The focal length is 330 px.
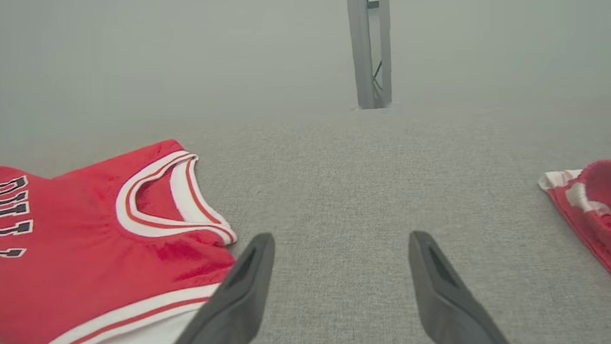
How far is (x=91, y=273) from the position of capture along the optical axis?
0.21 meters

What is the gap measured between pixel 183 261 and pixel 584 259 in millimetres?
247

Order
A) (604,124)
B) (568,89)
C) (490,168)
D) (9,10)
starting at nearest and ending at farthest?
(490,168), (604,124), (568,89), (9,10)

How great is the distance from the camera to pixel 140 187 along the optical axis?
1.018 ft

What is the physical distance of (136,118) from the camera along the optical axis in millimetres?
823

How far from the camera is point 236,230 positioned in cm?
25.3

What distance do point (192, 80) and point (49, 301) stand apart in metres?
0.62

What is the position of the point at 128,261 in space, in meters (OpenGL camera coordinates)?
(-0.118, -0.060, -0.228)

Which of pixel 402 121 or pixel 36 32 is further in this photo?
pixel 36 32

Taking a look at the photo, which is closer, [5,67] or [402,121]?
[402,121]

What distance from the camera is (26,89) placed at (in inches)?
32.60

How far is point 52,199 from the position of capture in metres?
0.28

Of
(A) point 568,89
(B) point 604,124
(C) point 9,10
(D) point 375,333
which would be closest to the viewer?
(D) point 375,333

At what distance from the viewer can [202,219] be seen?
0.27 m

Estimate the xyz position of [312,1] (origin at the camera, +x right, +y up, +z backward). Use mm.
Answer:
(13, 295, -622)

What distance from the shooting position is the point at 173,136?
0.44 meters

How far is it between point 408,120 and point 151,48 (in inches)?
22.75

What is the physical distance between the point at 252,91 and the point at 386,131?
0.45 meters

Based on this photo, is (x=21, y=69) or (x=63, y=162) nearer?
(x=63, y=162)

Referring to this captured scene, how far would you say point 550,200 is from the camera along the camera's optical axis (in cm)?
21.9

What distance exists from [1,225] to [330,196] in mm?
245

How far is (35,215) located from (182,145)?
0.540 feet

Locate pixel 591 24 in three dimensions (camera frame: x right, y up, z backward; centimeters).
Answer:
(48.2, 25.2, -54.1)
